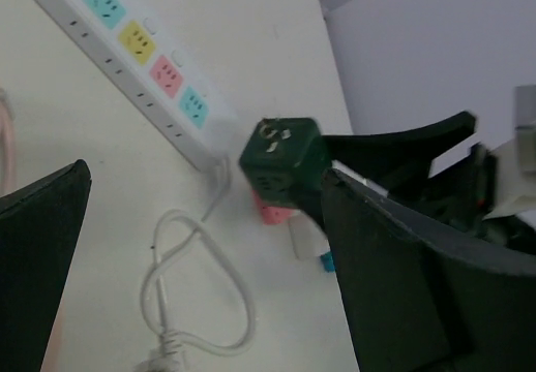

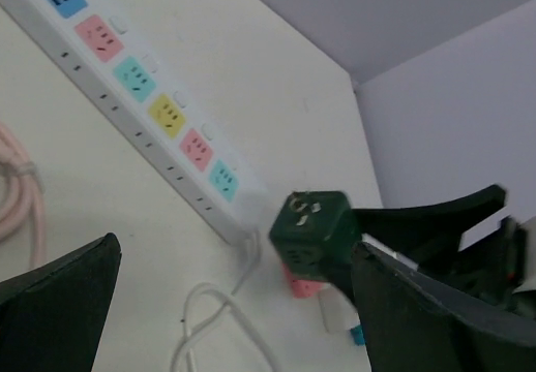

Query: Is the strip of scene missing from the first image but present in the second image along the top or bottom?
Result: top
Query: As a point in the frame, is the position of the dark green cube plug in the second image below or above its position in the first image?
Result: below
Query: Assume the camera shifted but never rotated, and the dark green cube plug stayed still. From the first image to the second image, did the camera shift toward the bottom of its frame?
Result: no
